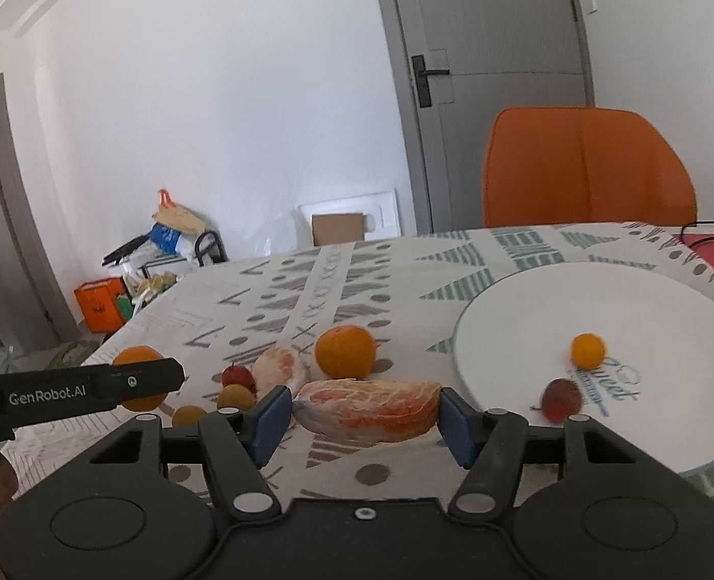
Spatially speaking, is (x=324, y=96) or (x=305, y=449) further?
(x=324, y=96)

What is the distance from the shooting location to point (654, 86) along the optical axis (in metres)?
0.804

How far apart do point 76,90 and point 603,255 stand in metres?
2.579

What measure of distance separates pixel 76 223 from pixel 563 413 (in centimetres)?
272.3

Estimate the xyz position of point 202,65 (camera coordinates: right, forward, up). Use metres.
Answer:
(-0.742, 1.482, 1.081)

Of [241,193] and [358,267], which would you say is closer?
[358,267]

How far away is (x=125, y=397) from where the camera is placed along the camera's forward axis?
135 mm

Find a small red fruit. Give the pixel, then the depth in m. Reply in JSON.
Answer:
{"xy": [561, 399], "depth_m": 0.173}

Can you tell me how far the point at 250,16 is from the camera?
1352 mm

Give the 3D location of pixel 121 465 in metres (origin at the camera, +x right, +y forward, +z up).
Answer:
(-0.047, 0.059, -0.034)

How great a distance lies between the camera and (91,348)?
200.6 cm

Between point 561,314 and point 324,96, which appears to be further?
point 324,96

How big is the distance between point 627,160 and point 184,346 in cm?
81.8

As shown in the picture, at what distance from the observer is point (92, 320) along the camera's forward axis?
2.157 metres

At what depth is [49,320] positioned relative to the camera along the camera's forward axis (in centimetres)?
208.9

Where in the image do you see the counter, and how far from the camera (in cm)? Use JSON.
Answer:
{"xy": [406, 283], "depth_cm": 37.0}

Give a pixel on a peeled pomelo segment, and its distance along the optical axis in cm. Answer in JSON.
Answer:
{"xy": [370, 410], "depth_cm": 12.0}

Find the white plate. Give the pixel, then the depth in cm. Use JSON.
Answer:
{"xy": [659, 293], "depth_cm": 21.8}

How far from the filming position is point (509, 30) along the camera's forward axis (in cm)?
122.7

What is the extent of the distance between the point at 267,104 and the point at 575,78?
4.516 ft

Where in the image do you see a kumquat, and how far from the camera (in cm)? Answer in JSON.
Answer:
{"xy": [587, 350], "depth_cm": 20.5}

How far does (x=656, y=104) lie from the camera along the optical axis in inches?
32.65
